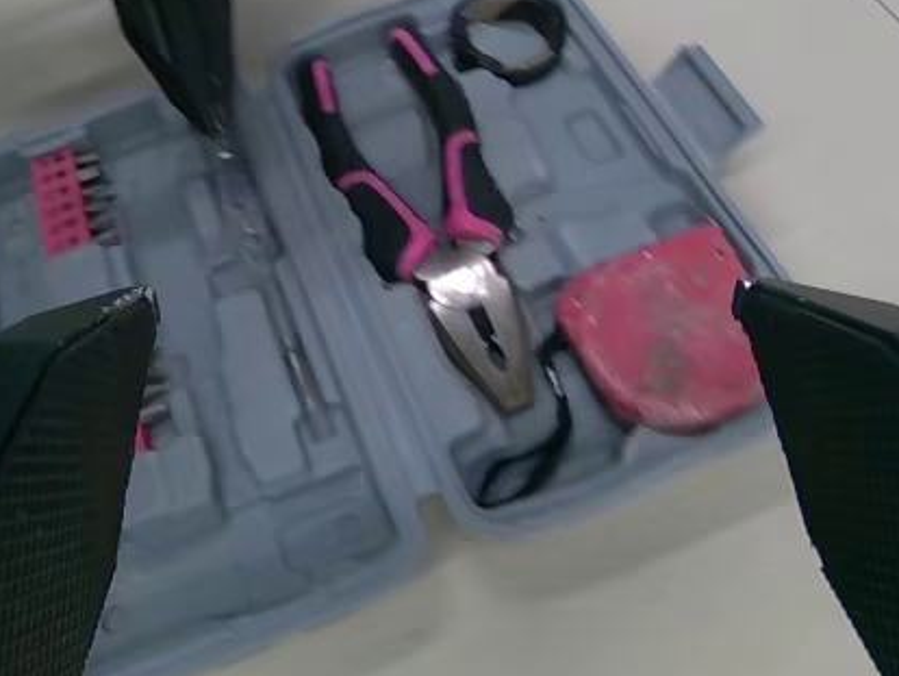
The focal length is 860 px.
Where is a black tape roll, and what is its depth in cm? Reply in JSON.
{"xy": [498, 5], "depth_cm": 33.1}
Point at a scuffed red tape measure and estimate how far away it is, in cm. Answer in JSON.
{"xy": [652, 331], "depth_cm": 24.9}
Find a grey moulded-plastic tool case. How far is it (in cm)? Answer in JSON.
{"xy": [270, 520], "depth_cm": 24.2}
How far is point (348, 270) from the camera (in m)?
0.275
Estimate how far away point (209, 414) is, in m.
0.259
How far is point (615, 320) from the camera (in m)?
0.253
